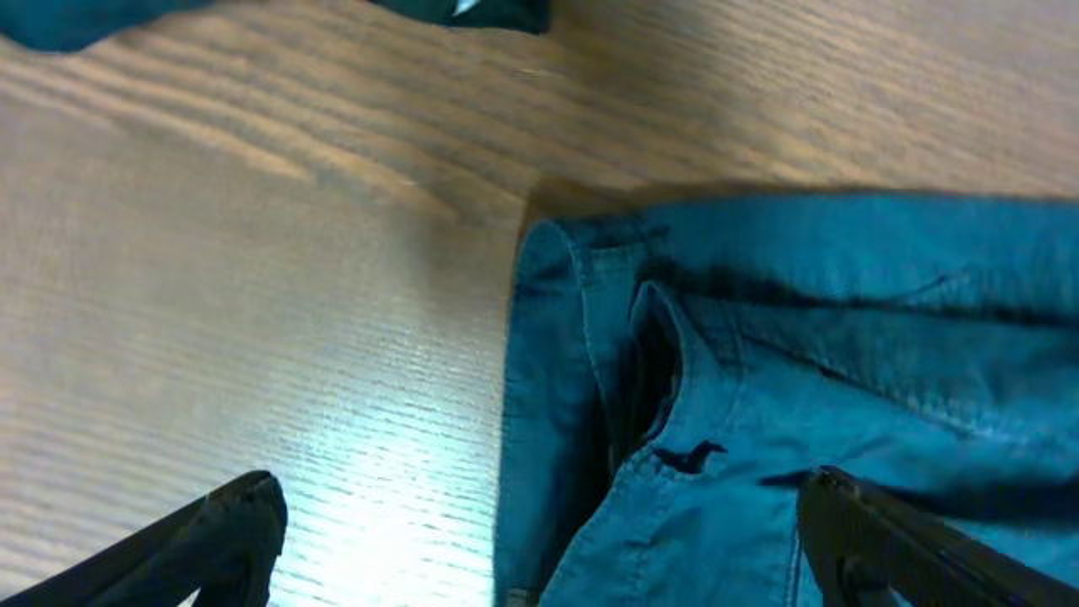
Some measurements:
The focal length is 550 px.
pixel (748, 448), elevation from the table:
37 mm
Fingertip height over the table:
136 mm
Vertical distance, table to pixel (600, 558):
25 mm
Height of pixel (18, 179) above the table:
0 mm
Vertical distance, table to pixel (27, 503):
0 mm
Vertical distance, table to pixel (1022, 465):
31 mm
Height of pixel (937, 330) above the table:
19 mm
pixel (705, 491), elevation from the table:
30 mm
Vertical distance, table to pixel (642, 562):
22 mm
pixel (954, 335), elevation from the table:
20 mm
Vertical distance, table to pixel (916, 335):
21 mm
